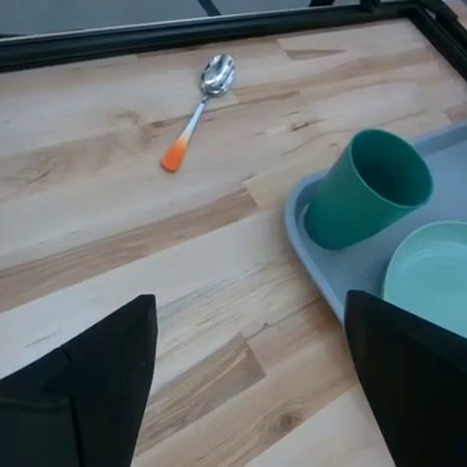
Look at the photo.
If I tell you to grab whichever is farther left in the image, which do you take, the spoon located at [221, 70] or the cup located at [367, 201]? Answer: the spoon
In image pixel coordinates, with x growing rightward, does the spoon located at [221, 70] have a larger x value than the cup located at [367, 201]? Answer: no
